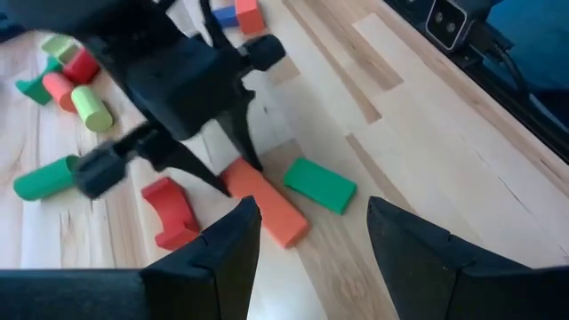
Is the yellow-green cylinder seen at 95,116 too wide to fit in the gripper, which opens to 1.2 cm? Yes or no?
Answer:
Yes
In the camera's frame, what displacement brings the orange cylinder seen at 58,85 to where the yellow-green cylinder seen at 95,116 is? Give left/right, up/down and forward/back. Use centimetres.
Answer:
7.0 cm right; 4.4 cm down; 3.1 cm back
